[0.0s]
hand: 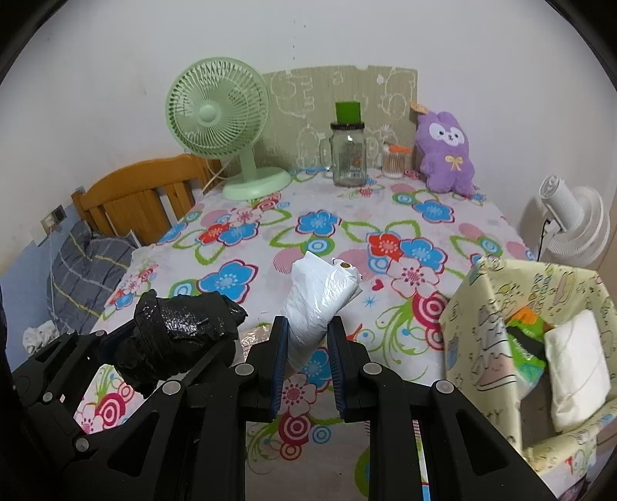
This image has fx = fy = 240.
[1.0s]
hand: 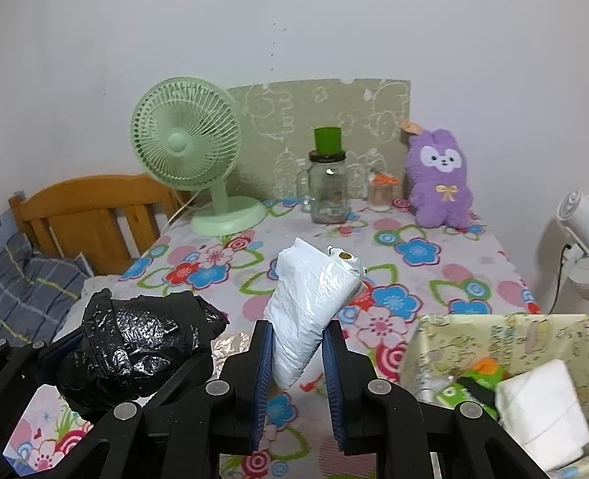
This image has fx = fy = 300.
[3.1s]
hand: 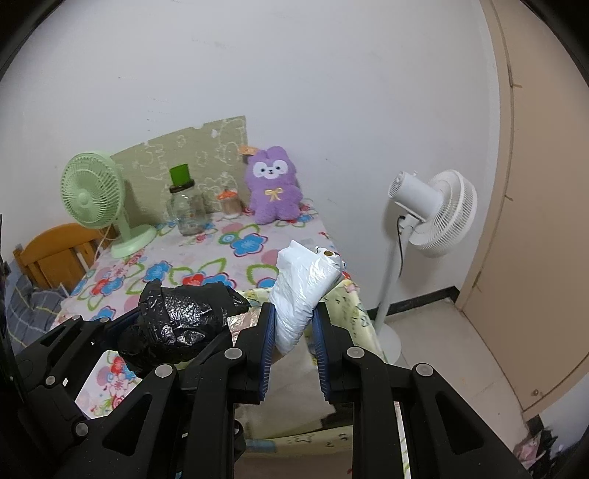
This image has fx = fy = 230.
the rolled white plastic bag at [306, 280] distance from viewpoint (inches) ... 4.4
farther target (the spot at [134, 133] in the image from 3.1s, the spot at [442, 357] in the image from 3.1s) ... spot at [442, 357] in the image from 3.1s
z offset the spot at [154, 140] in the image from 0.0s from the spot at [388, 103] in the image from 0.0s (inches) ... 5.0
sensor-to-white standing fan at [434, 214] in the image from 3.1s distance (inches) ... 22.1
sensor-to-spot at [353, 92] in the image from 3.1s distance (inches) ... 21.2
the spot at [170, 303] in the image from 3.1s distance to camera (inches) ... 4.7
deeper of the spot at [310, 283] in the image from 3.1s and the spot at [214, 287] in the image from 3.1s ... spot at [214, 287] in the image from 3.1s
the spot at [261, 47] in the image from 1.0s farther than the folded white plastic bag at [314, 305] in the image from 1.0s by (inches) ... 18.1
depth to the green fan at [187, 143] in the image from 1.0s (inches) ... 18.5
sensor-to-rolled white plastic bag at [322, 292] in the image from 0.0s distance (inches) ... 4.4
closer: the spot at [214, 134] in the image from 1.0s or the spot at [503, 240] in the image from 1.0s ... spot at [214, 134] in the image from 1.0s
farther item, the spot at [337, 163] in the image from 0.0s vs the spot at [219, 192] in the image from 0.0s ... spot at [219, 192] in the image from 0.0s
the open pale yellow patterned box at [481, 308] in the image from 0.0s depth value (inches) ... 4.9
